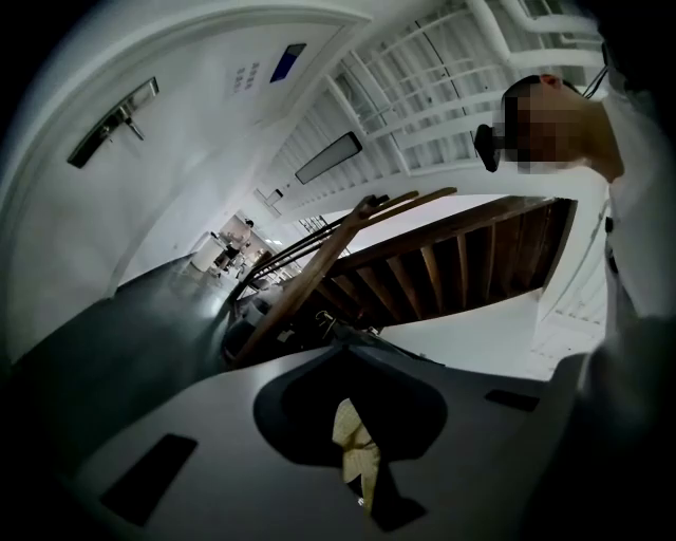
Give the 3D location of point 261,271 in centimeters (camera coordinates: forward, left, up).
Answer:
(262.6, 140.5, -4.8)

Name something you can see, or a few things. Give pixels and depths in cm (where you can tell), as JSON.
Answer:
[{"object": "thin yellow checked strip", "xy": [355, 454]}, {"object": "wooden staircase", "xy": [444, 263], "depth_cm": 127.5}]

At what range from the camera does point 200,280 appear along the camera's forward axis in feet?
7.866

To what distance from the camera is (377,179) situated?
175.2 centimetres

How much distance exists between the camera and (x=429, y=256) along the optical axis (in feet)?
3.829

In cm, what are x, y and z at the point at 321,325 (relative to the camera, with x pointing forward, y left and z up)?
(164.4, 21.0, -62.2)

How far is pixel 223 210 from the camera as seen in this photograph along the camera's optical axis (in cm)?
273.4

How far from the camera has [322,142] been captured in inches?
66.46

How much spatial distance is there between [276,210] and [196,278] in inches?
119.39

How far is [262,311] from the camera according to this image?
1.474 meters

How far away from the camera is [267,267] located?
2.513 m

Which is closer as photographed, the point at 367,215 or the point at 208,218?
the point at 367,215

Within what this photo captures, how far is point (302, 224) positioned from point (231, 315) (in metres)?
3.413

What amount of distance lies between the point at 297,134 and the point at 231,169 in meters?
1.027

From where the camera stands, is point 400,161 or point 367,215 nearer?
point 400,161

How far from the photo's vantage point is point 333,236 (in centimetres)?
153.1

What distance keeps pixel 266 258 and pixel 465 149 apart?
3.243 meters

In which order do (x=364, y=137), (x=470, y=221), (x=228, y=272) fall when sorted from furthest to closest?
(x=228, y=272) → (x=364, y=137) → (x=470, y=221)
